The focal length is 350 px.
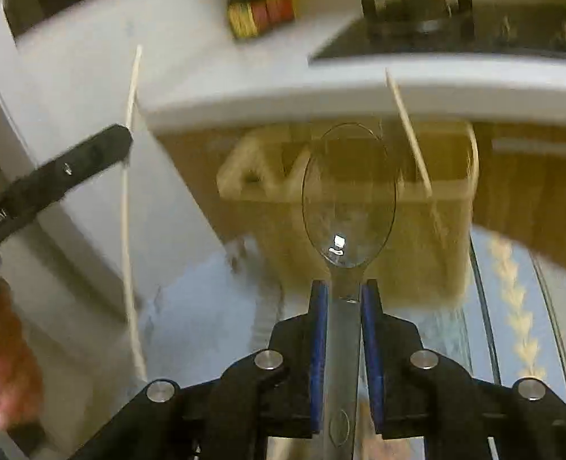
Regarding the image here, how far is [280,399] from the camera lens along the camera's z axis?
0.242 feet

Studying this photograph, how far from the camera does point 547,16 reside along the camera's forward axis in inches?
17.92

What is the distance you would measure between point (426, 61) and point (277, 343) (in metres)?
0.449

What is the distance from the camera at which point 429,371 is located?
7.4 cm

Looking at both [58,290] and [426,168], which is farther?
[58,290]

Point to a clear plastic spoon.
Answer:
[350, 195]

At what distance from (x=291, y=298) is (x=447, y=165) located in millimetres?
204

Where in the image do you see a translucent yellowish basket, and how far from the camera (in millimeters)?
[455, 192], 185 millimeters

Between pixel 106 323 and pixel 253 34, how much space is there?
94.2 cm

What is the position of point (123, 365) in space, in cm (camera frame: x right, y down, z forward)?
(-20.1, 16.5, 37.5)

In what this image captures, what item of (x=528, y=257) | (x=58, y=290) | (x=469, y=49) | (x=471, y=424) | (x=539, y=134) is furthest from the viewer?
(x=58, y=290)

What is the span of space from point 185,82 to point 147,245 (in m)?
0.355

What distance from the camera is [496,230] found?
494 millimetres

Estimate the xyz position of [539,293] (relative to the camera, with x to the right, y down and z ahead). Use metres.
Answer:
(0.226, 0.062, 0.248)

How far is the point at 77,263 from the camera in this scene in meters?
0.812

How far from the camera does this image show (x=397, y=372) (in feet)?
0.255

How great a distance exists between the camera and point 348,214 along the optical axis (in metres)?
0.141

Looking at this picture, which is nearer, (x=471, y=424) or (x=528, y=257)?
(x=471, y=424)

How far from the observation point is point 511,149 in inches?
14.88
